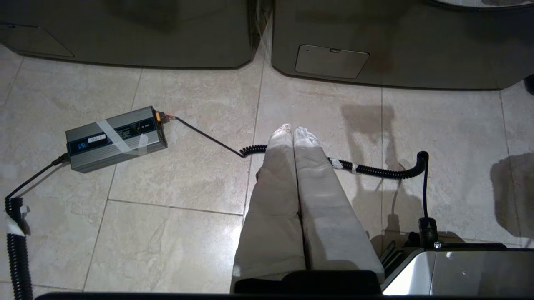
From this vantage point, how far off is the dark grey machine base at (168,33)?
0.605 m
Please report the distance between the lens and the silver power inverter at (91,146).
0.647 m
